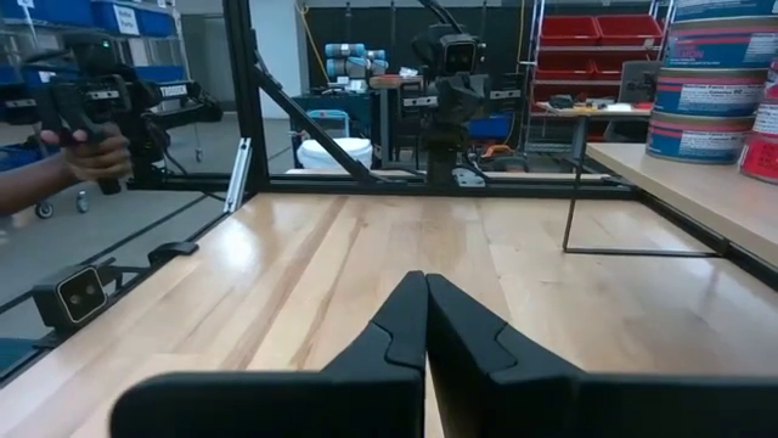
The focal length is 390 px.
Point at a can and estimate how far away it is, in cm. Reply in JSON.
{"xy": [698, 91], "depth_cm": 35.6}
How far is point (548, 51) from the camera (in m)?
3.638
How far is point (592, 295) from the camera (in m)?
0.432
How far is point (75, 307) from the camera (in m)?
0.370
